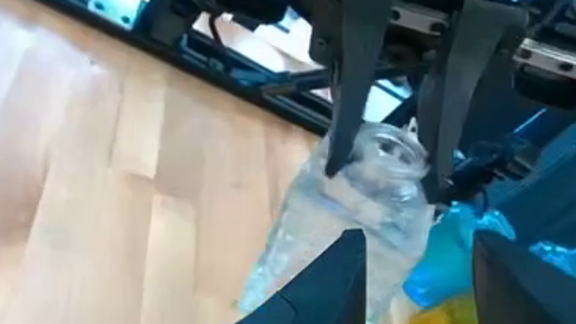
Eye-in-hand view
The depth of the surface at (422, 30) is 209 millimetres.
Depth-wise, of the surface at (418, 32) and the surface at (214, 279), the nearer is the surface at (418, 32).
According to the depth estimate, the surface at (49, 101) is 521 millimetres from the camera.
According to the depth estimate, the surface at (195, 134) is 617 millimetres from the camera.
